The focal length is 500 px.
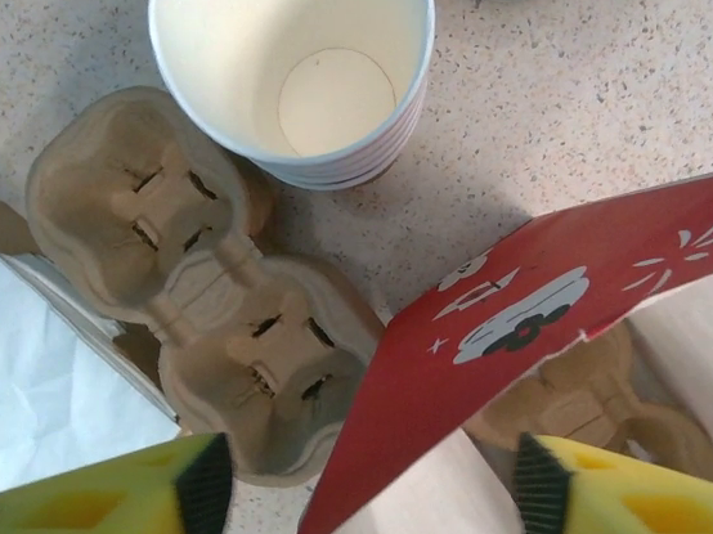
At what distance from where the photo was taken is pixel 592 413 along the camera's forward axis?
0.27 m

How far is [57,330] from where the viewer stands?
0.29m

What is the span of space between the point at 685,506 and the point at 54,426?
1.050 feet

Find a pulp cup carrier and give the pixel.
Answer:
[212,290]

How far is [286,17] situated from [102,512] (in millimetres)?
171

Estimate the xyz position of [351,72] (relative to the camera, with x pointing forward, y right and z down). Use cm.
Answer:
(26.0, -0.2, -10.0)

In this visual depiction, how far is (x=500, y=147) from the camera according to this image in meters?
0.31

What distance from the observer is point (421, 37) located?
15.3cm

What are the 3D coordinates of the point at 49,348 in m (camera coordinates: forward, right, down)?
(0.288, -0.176, 0.047)

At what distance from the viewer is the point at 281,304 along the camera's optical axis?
28.3 centimetres

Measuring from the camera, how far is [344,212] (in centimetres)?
32.7

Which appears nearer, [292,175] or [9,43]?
[292,175]

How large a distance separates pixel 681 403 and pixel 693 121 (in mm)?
169

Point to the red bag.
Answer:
(676, 245)

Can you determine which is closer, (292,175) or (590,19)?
(292,175)

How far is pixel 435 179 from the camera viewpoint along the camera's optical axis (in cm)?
31.9

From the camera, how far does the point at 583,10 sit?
30.5 cm

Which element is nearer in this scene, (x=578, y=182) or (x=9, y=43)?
(x=578, y=182)
